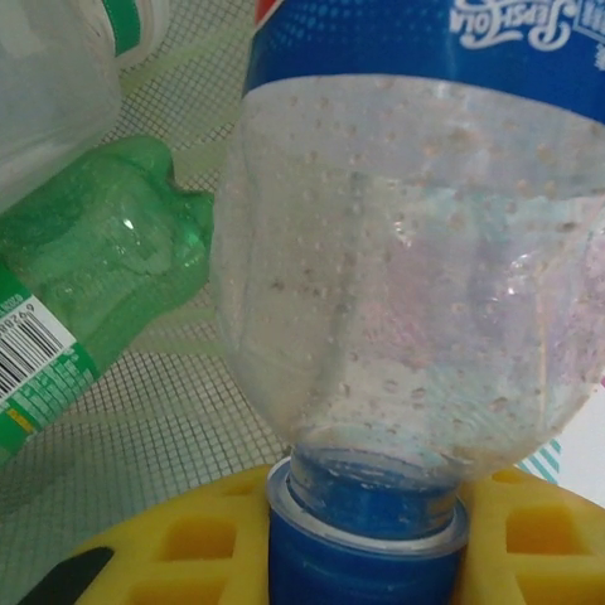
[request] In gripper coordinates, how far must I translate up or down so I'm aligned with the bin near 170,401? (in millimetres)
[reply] 37 millimetres down
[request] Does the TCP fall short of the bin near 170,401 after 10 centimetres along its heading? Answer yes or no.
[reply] no
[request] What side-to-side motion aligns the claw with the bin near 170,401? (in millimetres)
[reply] 68 millimetres to the left
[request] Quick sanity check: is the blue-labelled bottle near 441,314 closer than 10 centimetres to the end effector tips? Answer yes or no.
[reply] yes
